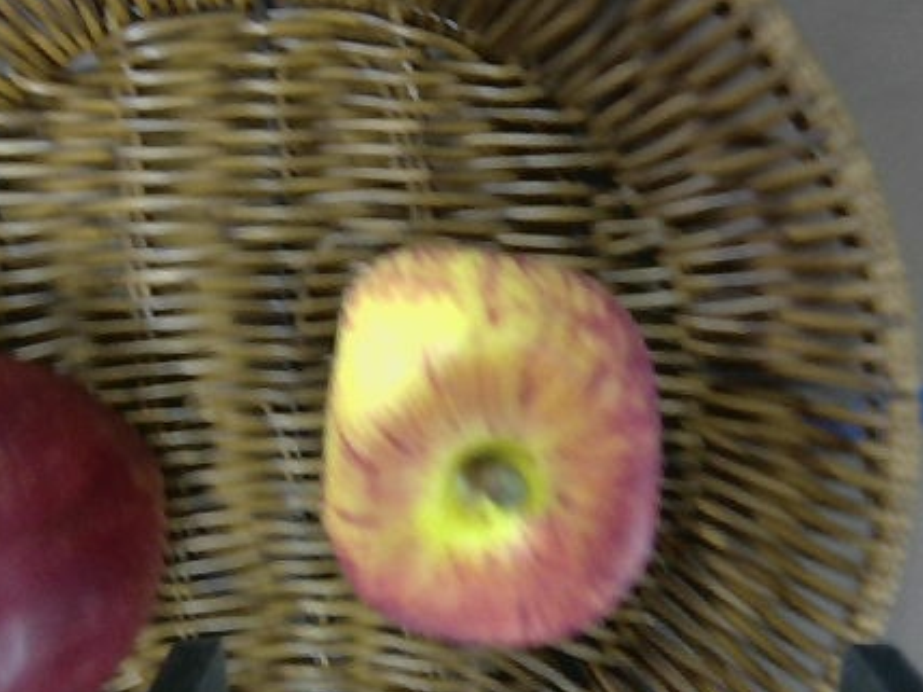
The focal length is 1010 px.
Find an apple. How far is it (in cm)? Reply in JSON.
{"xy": [492, 449], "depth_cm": 18.1}
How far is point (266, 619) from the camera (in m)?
0.248
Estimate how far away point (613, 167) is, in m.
0.224
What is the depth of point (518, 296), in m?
0.181
